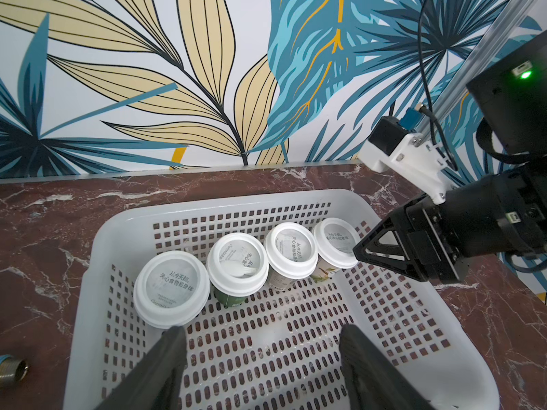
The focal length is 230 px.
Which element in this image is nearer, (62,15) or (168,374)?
(168,374)

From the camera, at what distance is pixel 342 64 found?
18.22 inches

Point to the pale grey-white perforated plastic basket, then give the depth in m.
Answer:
(218,201), 0.281 m

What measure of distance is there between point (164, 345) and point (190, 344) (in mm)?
222

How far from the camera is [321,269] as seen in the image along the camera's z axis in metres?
0.344

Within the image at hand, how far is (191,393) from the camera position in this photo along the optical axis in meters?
0.236

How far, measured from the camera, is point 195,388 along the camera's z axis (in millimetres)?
239

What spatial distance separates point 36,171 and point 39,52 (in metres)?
0.186

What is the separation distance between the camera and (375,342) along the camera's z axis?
0.324 m

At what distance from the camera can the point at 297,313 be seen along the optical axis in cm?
32.2

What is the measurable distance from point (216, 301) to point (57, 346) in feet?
0.554

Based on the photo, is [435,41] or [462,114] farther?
[462,114]

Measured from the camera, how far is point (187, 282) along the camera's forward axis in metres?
0.236

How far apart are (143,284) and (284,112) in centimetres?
39.8

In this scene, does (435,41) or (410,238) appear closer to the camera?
(410,238)

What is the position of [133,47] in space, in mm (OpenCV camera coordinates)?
(-195, -205, 308)

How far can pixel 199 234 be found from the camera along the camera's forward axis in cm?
28.3

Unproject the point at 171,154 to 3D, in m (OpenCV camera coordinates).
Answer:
(-0.201, -0.092, 0.440)
